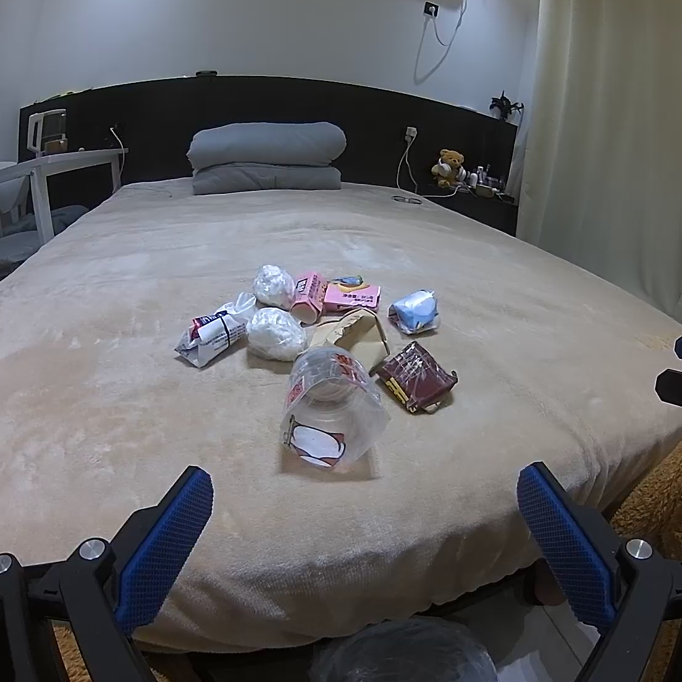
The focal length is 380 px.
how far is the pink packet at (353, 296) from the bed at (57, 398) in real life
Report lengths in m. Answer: 0.336 m
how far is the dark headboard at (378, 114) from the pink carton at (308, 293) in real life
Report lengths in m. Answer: 1.955 m
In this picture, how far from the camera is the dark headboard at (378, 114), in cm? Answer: 183.0 cm
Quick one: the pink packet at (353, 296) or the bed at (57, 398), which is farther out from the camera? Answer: The pink packet
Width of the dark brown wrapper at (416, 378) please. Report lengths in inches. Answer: 2.4 in
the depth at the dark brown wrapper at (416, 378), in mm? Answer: 342 mm
